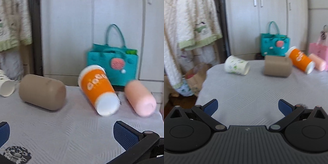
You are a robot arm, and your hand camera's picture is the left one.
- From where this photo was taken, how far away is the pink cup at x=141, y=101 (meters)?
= 0.365
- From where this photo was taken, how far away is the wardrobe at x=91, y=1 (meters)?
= 0.960
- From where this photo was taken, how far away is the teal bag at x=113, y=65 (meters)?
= 0.883
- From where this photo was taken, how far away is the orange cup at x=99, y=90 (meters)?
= 0.379
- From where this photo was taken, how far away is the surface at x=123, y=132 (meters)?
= 0.111
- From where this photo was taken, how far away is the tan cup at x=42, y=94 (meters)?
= 0.362
